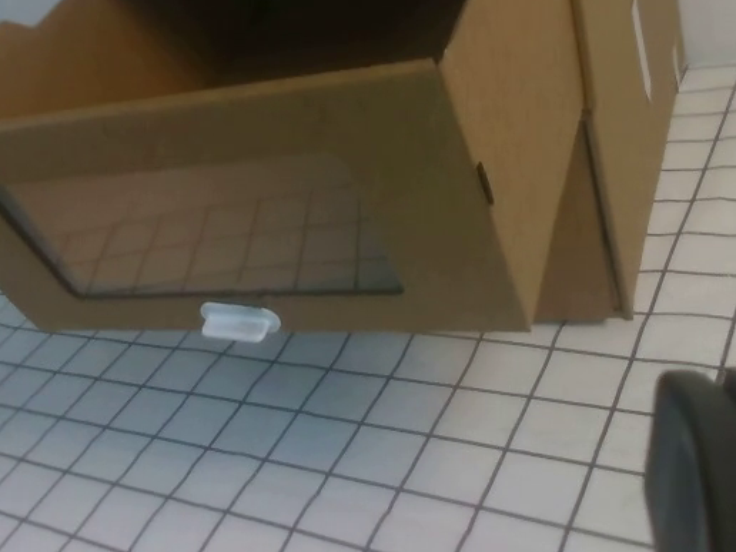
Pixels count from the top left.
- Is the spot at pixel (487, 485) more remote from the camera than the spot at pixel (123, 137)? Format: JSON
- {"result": true}
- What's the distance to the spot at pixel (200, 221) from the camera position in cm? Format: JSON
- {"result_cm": 35.8}
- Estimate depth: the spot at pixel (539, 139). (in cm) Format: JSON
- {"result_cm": 35.4}
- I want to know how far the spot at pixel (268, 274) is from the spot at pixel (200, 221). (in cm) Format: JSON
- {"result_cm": 3.6}
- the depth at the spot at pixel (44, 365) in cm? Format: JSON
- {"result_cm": 68.6}
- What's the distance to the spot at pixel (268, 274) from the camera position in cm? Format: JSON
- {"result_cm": 36.9}
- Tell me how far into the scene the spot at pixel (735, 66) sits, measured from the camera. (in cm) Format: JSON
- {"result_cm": 70.7}
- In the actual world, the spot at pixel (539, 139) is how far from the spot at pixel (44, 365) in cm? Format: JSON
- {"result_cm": 48.1}
